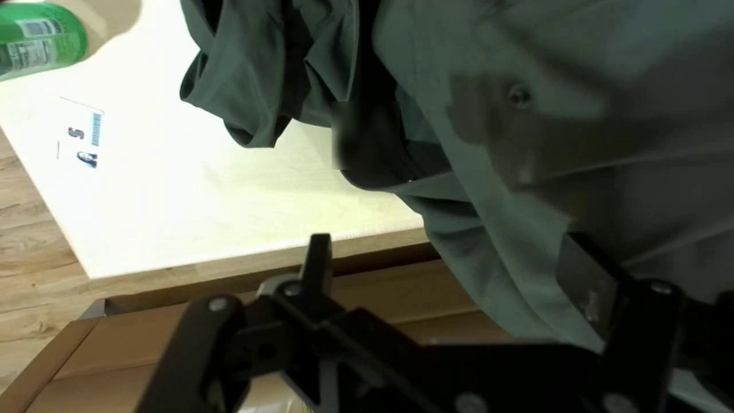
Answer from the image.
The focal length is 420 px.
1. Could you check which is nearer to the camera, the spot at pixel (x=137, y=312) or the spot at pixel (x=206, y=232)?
The spot at pixel (x=206, y=232)
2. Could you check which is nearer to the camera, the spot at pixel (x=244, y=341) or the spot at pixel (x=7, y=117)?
The spot at pixel (x=244, y=341)
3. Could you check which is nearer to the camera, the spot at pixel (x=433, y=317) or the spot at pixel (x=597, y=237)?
The spot at pixel (x=597, y=237)
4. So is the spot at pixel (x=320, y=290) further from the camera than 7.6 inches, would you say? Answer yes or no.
No
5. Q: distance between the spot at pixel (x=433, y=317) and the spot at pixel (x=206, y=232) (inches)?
19.4 inches
